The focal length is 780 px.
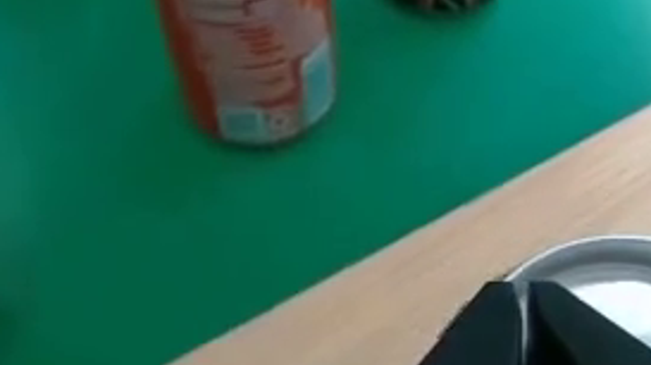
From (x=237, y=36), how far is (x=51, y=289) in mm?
117

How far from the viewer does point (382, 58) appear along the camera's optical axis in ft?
1.18

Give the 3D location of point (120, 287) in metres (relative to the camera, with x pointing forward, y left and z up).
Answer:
(0.302, 0.074, -0.039)

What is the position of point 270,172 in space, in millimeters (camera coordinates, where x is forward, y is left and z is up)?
(327, 21, 4)

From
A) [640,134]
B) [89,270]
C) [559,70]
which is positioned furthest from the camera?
[559,70]

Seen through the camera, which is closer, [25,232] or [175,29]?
[175,29]

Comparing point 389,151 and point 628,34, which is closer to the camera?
point 389,151

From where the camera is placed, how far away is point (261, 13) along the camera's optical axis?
0.27m

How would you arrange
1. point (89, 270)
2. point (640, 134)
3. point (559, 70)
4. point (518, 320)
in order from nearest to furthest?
point (518, 320), point (640, 134), point (89, 270), point (559, 70)

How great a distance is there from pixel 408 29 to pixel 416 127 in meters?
0.06

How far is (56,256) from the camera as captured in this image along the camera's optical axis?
1.021 ft

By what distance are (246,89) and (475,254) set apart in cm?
10.7

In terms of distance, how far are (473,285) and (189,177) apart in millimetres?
135

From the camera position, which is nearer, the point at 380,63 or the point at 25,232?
the point at 25,232

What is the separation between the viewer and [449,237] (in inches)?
10.07

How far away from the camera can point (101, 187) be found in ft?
1.07

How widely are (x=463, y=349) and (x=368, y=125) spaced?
10.29 inches

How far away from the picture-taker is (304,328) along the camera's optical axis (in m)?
0.24

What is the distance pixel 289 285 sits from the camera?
298mm

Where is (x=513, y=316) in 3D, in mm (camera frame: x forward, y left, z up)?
(90, -22, -16)

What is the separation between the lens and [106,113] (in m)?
0.35

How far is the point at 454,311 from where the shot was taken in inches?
9.51

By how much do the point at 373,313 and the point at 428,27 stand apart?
0.571 feet
